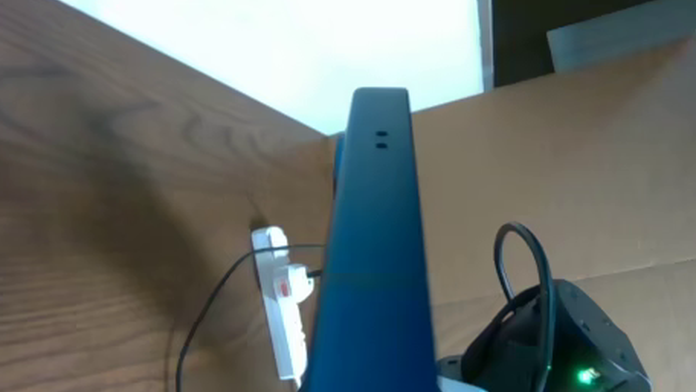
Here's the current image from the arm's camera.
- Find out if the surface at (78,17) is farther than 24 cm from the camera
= Yes
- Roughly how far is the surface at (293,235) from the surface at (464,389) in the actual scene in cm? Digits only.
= 67.9
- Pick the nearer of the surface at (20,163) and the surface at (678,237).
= surface at (20,163)
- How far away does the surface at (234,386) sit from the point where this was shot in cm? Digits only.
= 56.1
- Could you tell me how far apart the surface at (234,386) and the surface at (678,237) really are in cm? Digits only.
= 79.9
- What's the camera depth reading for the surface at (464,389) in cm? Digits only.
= 16.0
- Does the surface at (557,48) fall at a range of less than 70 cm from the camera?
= No
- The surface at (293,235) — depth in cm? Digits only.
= 82.7
